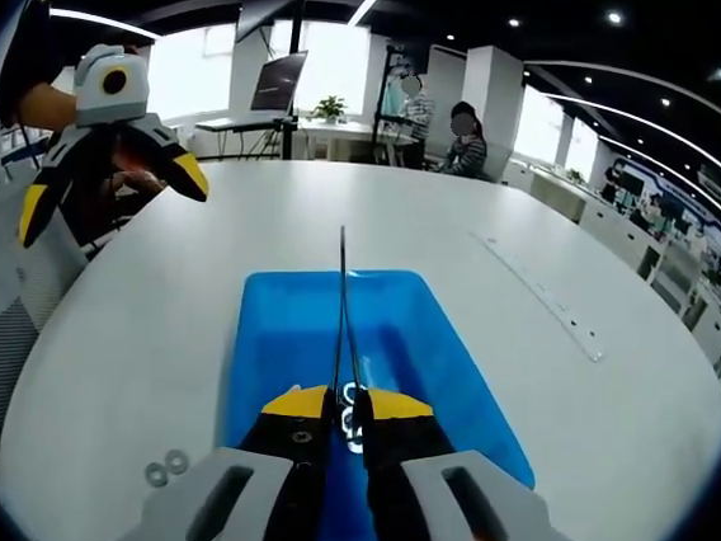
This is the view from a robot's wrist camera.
Question: How much distance separates the camera from point <140, 325>?
Answer: 6.6 inches

Question: Which one is less deep in the scene, point <138, 260> or point <465, 436>?
Answer: point <465, 436>

Question: Could you tell me how far apart point <253, 344> and point <375, 180> really are?
Answer: 21.1 inches

Question: Between point <328, 348> and point <236, 243>, what's the distance?
Answer: 7.4 inches

Question: What distance separates point <465, 436> from point <138, 260>?
Answer: 13.8 inches

Question: 2.7 inches — is point <253, 344> closer than that to the camera?
Answer: no

Question: Quick one: depth of point <328, 348>?
Answer: 7.4 inches

